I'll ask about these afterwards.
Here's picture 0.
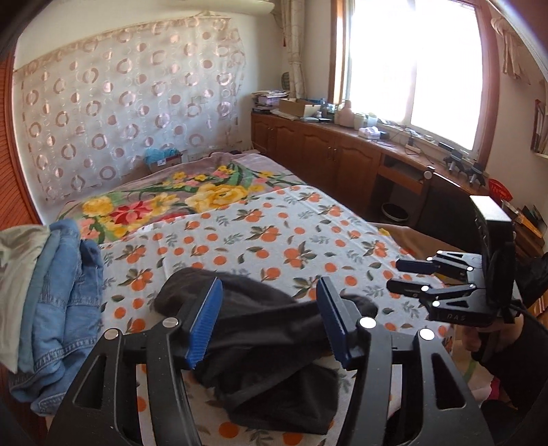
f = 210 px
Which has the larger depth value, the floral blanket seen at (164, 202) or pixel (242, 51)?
Pixel (242, 51) is the more distant one.
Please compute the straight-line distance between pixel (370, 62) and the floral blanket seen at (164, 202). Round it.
Best guess: 2.01 metres.
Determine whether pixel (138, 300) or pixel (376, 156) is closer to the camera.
Pixel (138, 300), by the look of it.
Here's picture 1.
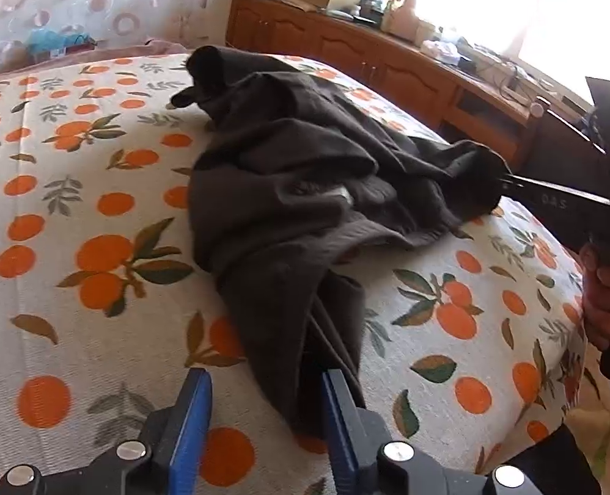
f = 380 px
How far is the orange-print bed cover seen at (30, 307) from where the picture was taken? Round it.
It's roughly 0.12 metres from the lens.
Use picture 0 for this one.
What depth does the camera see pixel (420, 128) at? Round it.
Somewhere near 1.23 metres.
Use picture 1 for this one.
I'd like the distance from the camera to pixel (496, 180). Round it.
About 0.27 metres from the camera.
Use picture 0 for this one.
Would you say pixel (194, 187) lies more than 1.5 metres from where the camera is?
no
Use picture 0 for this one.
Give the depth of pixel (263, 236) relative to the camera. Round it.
Its depth is about 0.39 metres.
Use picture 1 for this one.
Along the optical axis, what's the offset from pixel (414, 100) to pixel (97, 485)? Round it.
Estimated -1.32 metres.
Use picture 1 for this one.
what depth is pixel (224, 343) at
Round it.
Approximately 0.14 metres.
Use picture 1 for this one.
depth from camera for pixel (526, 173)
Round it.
Somewhere near 0.75 metres.
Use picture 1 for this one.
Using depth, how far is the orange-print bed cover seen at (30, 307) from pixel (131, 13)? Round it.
About 2.08 metres.
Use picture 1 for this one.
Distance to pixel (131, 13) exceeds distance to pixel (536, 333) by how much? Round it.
Roughly 1.36 metres.
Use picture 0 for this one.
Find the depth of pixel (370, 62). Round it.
Estimated at 1.29 metres.
